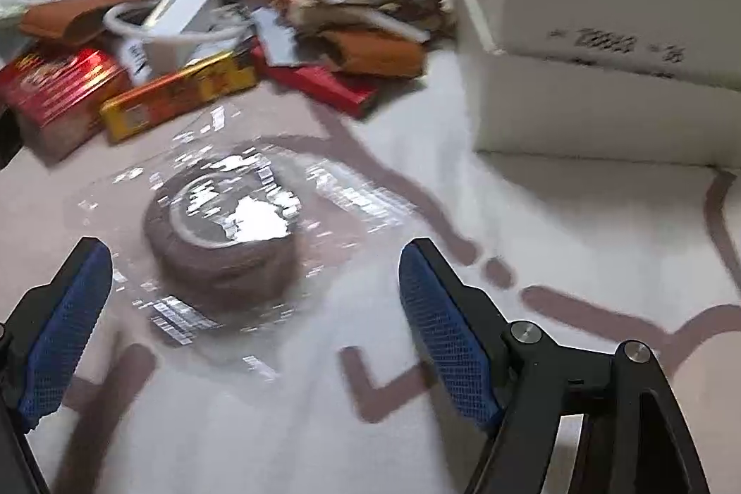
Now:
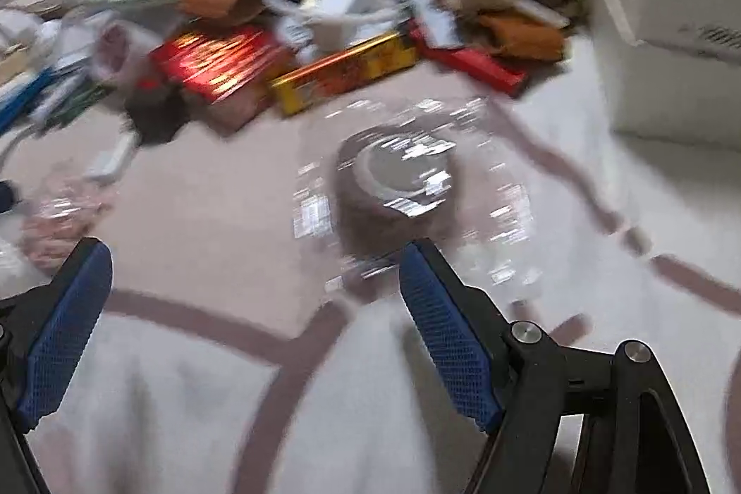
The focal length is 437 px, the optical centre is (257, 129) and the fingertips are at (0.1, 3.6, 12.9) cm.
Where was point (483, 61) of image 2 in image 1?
[327, 79]
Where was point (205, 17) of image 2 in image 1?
[44, 39]
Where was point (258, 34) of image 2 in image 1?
[93, 55]
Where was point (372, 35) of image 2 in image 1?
[209, 54]
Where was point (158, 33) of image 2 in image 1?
[2, 55]
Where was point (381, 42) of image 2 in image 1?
[215, 62]
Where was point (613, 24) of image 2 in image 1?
[475, 34]
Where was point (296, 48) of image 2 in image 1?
[133, 70]
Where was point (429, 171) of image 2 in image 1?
[250, 201]
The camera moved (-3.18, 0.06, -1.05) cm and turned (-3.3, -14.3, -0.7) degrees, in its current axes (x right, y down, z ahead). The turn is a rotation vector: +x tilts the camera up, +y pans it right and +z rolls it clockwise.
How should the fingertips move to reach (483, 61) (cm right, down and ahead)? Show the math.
Same point in image 1: (327, 79)
Lens distortion: too large to triangulate
Depth: about 19.0 cm
Right of the camera: about 11.0 cm
Down from the camera: about -3.3 cm
From the fingertips = (right, down, depth) - fingertips = (11.0, -3.3, 19.0) - (0.1, 3.6, 12.9) = (10.9, -6.9, 6.1) cm
Is that point where the fingertips would close? no
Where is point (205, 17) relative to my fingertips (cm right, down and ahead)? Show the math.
Same point in image 1: (44, 39)
Lens distortion: too large to triangulate
Depth: about 26.1 cm
Right of the camera: about -3.2 cm
Down from the camera: about -6.9 cm
From the fingertips = (right, down, depth) - fingertips = (-3.2, -6.9, 26.1) - (0.1, 3.6, 12.9) = (-3.3, -10.5, 13.2) cm
Is that point where the fingertips would close? no
